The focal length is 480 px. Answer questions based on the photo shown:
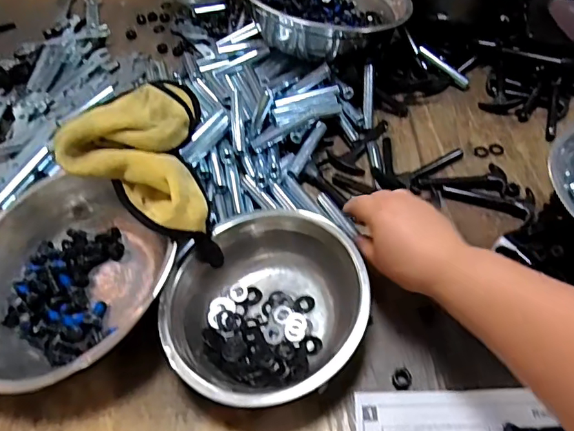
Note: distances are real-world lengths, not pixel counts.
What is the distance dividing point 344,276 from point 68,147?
304 mm

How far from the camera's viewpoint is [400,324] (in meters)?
0.47

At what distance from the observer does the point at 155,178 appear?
0.45m

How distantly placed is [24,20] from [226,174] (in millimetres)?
635

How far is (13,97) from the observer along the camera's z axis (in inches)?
28.91

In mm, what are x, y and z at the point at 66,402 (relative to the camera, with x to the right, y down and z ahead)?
(-198, 168, 454)

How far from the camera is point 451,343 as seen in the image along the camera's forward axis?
0.46 meters

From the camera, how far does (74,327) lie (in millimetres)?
482

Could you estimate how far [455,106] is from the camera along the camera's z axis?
0.67 metres

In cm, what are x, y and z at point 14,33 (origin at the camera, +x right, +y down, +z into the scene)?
(-49.0, -32.9, 89.2)

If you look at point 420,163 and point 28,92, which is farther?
point 28,92

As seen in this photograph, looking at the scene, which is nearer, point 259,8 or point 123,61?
point 259,8

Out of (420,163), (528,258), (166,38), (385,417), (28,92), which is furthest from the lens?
(166,38)

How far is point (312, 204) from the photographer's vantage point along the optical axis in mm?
565

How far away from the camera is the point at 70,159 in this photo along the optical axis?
494 millimetres

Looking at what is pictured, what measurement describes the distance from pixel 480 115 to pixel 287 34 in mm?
288

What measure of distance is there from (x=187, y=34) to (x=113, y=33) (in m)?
0.13

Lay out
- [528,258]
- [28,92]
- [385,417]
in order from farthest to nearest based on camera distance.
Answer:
[28,92]
[528,258]
[385,417]

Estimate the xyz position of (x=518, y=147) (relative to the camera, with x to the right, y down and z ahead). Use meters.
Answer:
(0.305, -0.090, 0.612)

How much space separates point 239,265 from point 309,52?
0.33 meters

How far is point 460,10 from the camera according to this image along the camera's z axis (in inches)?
28.31

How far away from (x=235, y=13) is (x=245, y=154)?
329mm

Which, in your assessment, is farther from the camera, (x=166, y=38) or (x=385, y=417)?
(x=166, y=38)
